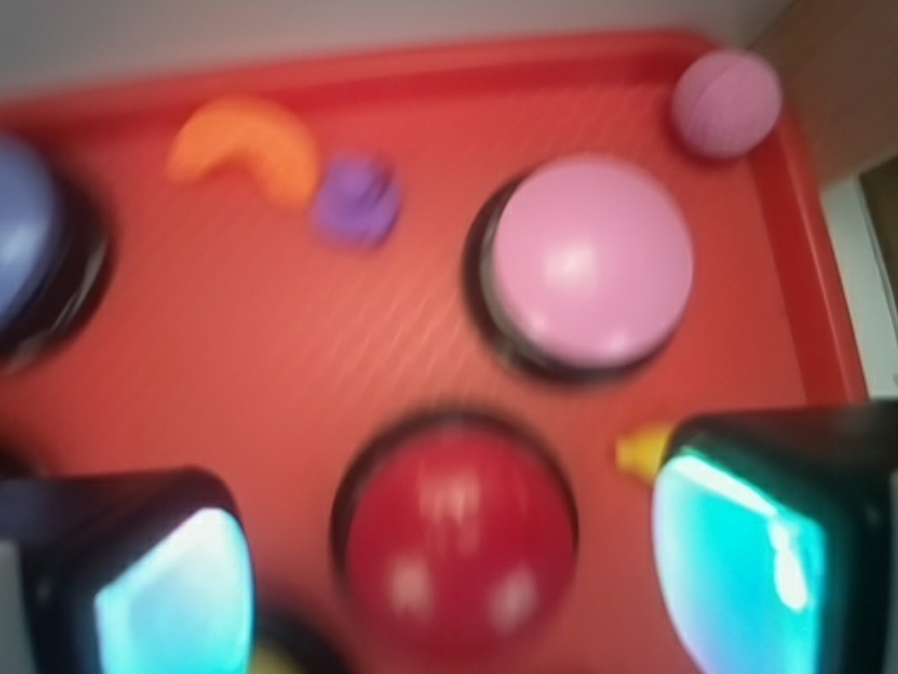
3D distance between the red tray at (x=246, y=349) and the pink button at (x=592, y=243) (inches):
5.2
the pink button at (x=592, y=243) grasp width (inches):
2.8
estimated depth of the pink button at (x=592, y=243) (inches):
7.5
